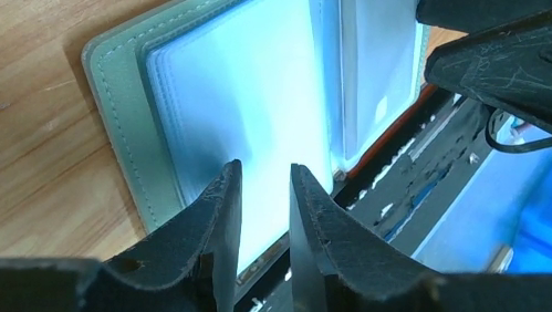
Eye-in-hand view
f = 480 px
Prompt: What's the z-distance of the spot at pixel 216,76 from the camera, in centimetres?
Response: About 13.5cm.

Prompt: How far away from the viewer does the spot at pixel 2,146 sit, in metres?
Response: About 0.105m.

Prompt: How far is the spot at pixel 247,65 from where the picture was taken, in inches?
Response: About 5.6in.

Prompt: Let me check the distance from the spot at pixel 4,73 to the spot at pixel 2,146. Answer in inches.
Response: About 0.7in.

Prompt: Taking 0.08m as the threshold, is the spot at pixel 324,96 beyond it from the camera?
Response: Yes.

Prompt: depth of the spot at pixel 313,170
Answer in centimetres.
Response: About 19.3cm.

